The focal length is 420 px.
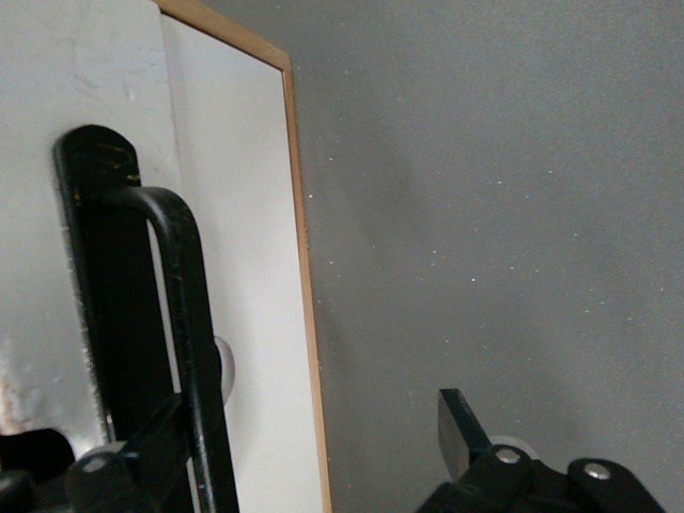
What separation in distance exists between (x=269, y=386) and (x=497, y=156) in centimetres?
18.8

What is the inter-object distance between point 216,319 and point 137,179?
7.5cm

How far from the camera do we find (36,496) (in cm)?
10.0

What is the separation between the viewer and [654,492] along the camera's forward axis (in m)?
0.238

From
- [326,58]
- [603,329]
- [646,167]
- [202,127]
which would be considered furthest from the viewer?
[326,58]

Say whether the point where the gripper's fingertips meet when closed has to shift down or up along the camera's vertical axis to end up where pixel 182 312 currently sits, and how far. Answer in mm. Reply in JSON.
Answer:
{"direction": "up", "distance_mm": 47}

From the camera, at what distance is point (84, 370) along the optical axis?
136 mm

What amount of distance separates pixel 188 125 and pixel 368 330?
0.172 meters

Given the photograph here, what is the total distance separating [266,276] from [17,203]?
135 millimetres

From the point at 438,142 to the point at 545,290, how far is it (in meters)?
0.107

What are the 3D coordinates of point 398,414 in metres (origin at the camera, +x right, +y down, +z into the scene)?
(0.037, 0.107, 0.290)

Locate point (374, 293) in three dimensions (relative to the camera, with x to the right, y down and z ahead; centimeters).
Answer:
(2.0, 2.2, 28.0)

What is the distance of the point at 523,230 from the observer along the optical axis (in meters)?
0.240

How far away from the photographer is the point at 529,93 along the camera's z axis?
0.226 meters

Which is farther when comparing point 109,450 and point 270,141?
point 270,141

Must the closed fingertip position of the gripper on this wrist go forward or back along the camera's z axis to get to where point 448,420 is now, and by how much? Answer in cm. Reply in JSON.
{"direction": "back", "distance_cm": 2.9}

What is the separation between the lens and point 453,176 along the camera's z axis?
249 millimetres

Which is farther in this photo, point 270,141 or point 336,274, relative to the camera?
point 336,274

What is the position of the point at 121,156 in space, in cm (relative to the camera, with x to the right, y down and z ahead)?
(-8.1, -3.8, 14.8)

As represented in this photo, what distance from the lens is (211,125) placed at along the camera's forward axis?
0.650ft

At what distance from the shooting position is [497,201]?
9.53 inches

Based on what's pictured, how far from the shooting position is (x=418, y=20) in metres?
0.241

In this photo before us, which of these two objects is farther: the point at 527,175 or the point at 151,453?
the point at 527,175

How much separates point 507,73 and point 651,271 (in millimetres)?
133

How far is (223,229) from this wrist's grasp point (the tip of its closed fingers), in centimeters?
10.1

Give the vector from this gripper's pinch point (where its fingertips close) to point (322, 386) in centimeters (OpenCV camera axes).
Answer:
(-0.7, 3.1, 14.4)

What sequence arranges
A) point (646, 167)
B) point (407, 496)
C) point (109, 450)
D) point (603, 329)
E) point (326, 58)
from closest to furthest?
point (109, 450) < point (646, 167) < point (603, 329) < point (326, 58) < point (407, 496)
